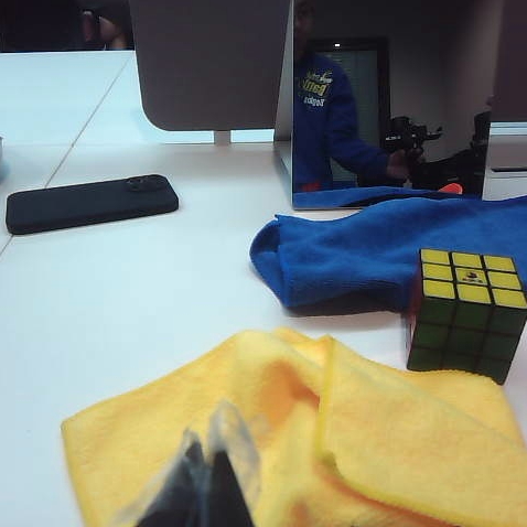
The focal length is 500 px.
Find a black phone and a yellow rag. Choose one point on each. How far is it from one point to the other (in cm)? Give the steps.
Black phone: pixel (57, 207), depth ≈ 48.5 cm
Yellow rag: pixel (368, 443), depth ≈ 21.3 cm
Offset in the image plane ≈ 27.2 cm
Depth offset = 48.5 - 21.3 = 27.2 cm
Distance = √(offset in the image plane² + depth offset²) = √(27.2² + 27.2²) = 38.5 cm
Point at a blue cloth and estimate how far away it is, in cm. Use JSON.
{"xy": [363, 254], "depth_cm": 40.7}
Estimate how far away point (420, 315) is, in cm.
28.9
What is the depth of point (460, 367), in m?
0.30
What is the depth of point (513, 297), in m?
0.28
